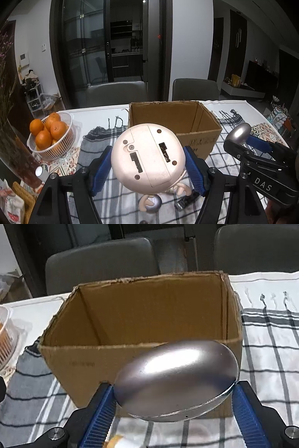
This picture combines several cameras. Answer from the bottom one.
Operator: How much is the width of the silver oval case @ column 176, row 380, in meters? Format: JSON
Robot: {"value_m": 0.04}
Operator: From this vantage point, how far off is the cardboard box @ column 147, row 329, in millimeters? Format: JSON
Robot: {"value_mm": 398}
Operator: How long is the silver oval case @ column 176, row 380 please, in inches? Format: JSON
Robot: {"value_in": 2}
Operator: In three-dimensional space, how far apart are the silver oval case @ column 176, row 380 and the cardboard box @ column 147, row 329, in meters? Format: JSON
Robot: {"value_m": 0.30}
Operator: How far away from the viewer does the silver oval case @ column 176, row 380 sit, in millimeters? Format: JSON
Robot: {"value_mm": 98}
